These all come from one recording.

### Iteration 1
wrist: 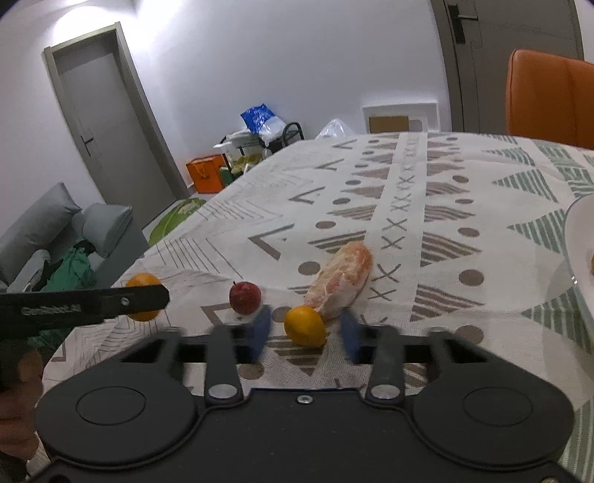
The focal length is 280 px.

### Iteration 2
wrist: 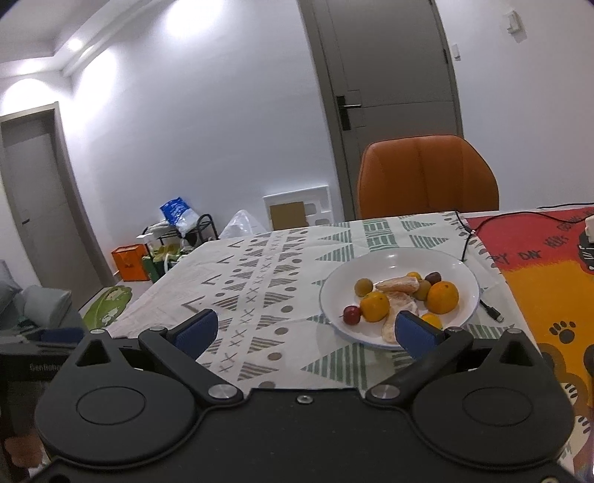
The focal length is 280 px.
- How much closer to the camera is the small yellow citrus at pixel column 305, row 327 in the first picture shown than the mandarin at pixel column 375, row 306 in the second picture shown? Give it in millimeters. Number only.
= 162
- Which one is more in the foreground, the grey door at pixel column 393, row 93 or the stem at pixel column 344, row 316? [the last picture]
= stem
